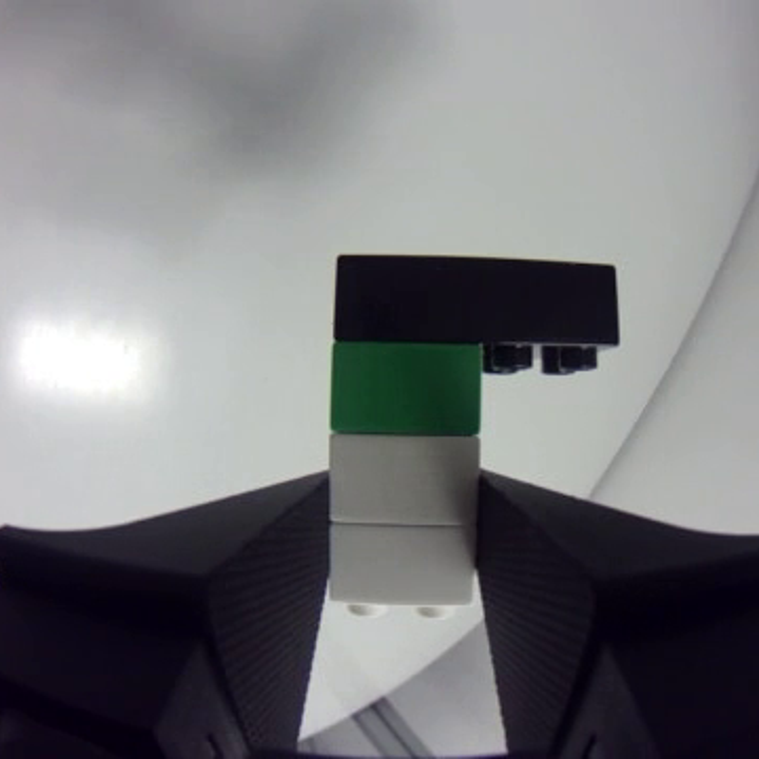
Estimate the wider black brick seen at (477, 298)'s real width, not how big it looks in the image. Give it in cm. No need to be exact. about 2 cm
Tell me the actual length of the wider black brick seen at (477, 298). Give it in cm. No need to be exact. about 6 cm
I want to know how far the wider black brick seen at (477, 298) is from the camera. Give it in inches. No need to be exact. about 4 in
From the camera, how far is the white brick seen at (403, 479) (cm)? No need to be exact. about 10 cm
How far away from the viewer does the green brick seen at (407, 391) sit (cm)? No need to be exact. about 10 cm
